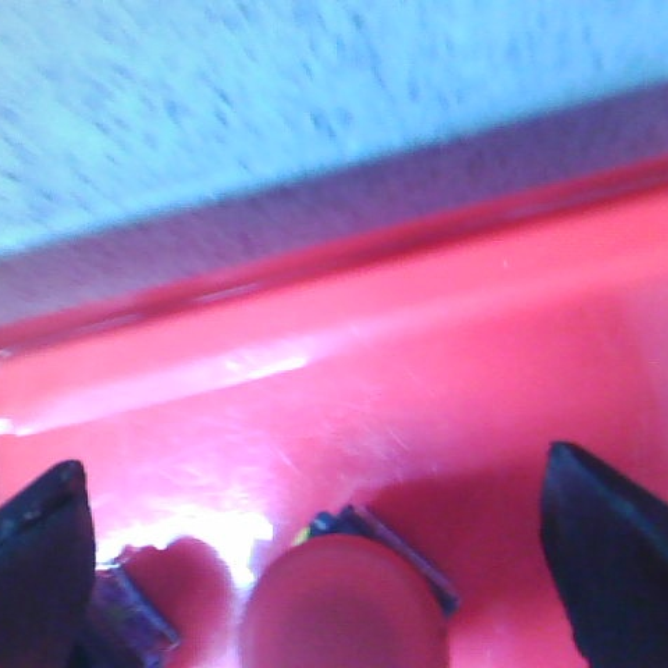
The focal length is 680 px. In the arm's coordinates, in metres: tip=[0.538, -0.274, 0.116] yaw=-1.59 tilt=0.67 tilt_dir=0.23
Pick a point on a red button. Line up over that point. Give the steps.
Red button: pixel (343, 606)
Where the gripper would land: (377, 507)
Error right in the picture ≈ 0.003 m
Error up in the picture ≈ -0.016 m
Picture right, in the arm's axes = (cos(yaw), sin(yaw)) = (cos(-1.59), sin(-1.59)) = (-0.019, -1.000)
Picture up, in the arm's axes = (-sin(yaw), cos(yaw)) = (1.000, -0.019)
Move = error right × picture right + error up × picture up = 0.003 × (-0.019, -1.000) + (-0.016) × (1.000, -0.019) = (-0.016, -0.003) m
New position = tip + move = (0.538, -0.274) + (-0.016, -0.003) = (0.522, -0.277) m
Distance to move = √((-0.016)² + (-0.003)²) = 0.016 m
Lined up before moving (within 0.02 m)? 0.016 < 0.02, so yes
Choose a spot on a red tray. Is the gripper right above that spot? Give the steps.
Red tray: pixel (426, 362)
Where the gripper would land: (377, 507)
Error right in the picture ≈ 0.017 m
Error up in the picture ≈ 0.041 m
Picture right, in the arm's axes = (cos(yaw), sin(yaw)) = (cos(-1.59), sin(-1.59)) = (-0.019, -1.000)
Picture up, in the arm's axes = (-sin(yaw), cos(yaw)) = (1.000, -0.019)
Move = error right × picture right + error up × picture up = 0.017 × (-0.019, -1.000) + 0.041 × (1.000, -0.019) = (0.041, -0.018) m
New position = tip + move = (0.538, -0.274) + (0.041, -0.018) = (0.579, -0.292) m
Distance to move = √(0.041² + (-0.018)²) = 0.045 m
Lined up (within 0.02 m)? 0.045 ≥ 0.02, so no
